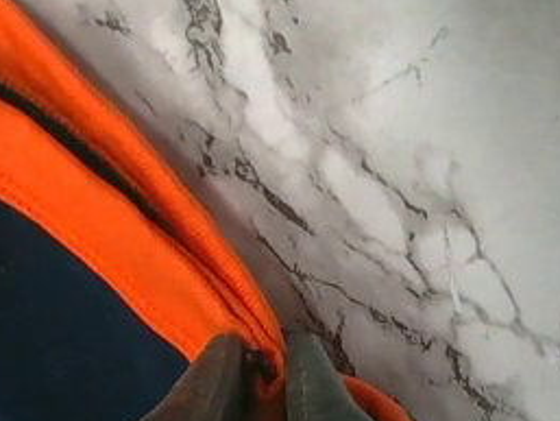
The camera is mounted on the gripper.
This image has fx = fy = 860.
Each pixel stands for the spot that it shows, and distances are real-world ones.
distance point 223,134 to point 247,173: 0.9 centimetres
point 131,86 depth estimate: 18.0 centimetres
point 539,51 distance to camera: 15.5 centimetres
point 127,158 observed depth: 17.0 centimetres
